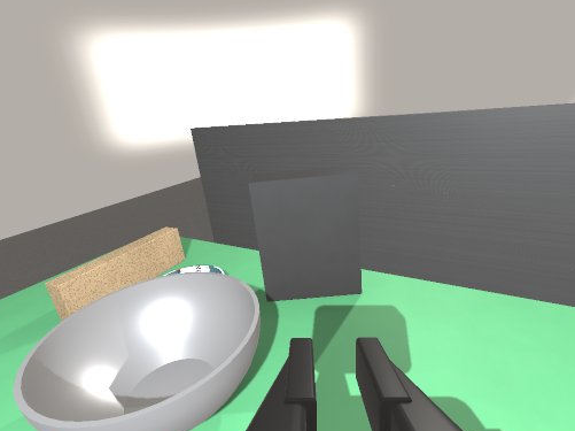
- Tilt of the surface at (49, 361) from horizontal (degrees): 78
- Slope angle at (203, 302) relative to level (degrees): 64
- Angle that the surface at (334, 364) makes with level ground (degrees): 0
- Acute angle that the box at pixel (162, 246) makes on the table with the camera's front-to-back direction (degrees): 31
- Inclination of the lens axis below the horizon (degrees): 19
